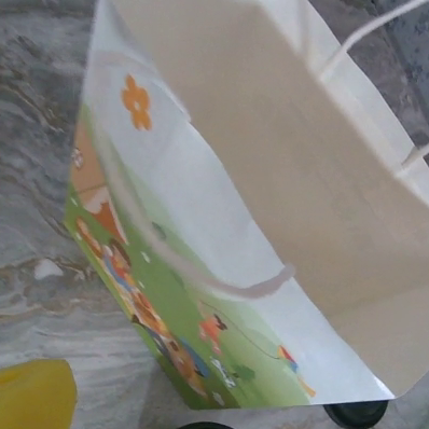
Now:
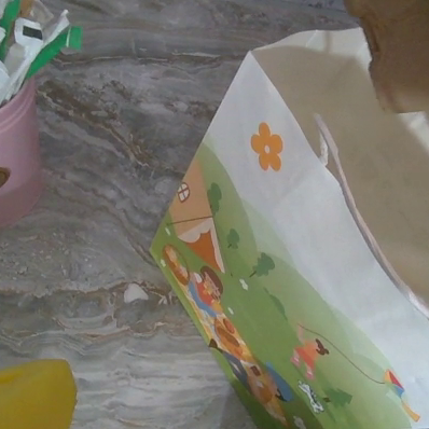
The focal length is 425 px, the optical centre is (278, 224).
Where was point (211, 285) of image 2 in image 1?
[121, 258]
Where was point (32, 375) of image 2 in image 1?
on the gripper
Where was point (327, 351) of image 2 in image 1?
[225, 326]
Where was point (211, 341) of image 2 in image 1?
[133, 316]
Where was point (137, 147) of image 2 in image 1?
[49, 110]
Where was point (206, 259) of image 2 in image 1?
[111, 230]
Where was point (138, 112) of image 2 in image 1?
[50, 72]
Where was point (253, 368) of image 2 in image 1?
[172, 343]
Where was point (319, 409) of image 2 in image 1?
[231, 384]
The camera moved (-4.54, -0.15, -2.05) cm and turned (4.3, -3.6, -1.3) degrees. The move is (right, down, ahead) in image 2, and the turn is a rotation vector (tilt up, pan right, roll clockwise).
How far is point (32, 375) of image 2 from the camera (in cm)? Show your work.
In image 1: it moves with the camera, so can't triangulate
Depth by eye: about 8.0 cm
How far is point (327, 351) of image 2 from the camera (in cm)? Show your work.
In image 1: (225, 326)
Lens distortion: small
Without the rotation = (225, 326) rotated by (-4.3, 3.6, 1.3) degrees = (248, 359)
Disparity in x = 248 - 327 = -79 px
Pixels from centre = 248 - 278 = -30 px
Depth = (focal length * move right - pixels from centre * move ahead) / disparity = (425 * (-4.54) - (-30) * (-2.05)) / (-79) = (-1929.5 - 61.5) / (-79) = -1991 / (-79) = 25.2 cm
